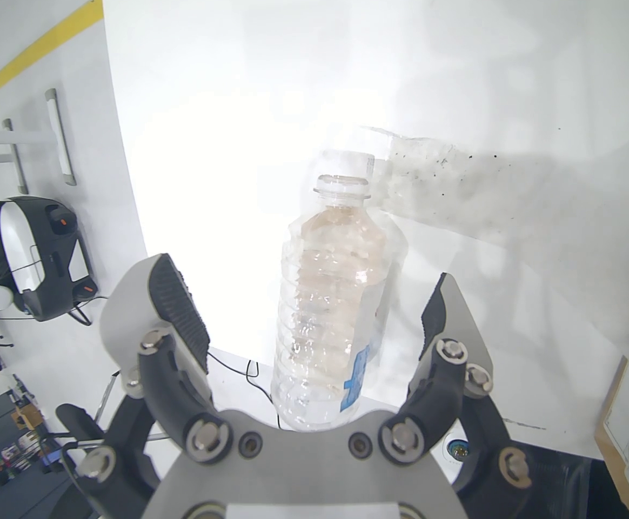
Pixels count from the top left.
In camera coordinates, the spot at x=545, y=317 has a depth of 15.0 cm.
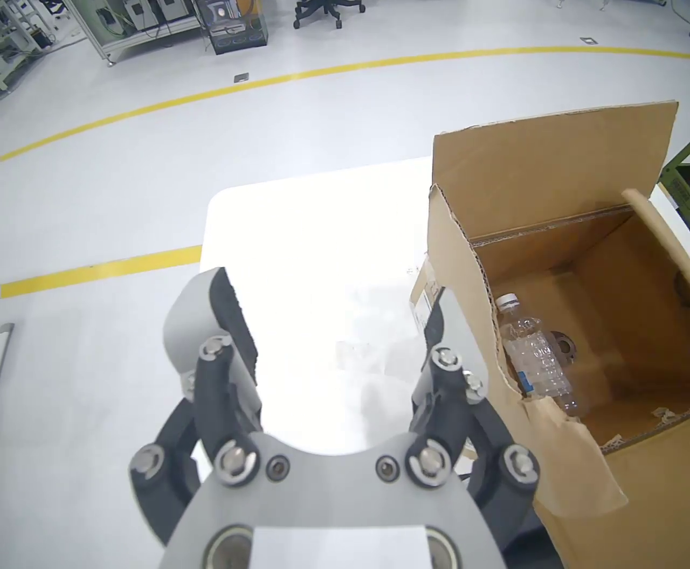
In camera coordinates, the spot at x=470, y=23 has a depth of 205.3 cm.
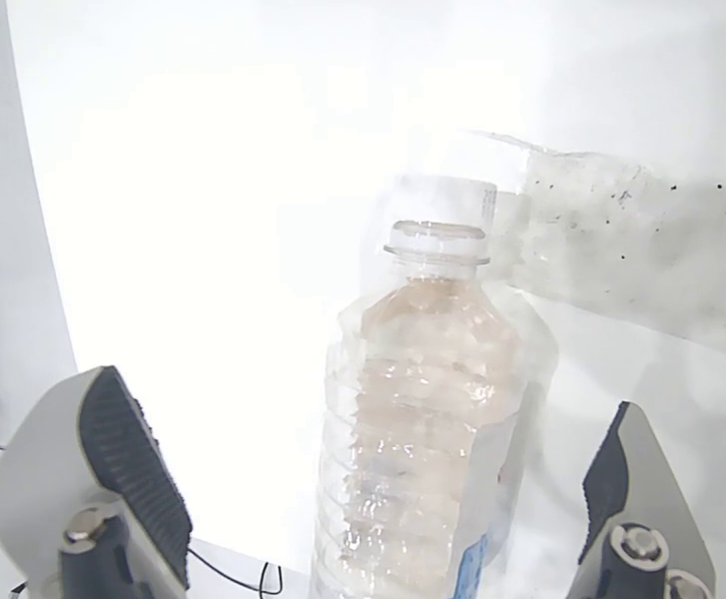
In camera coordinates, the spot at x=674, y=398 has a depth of 15.2 cm.
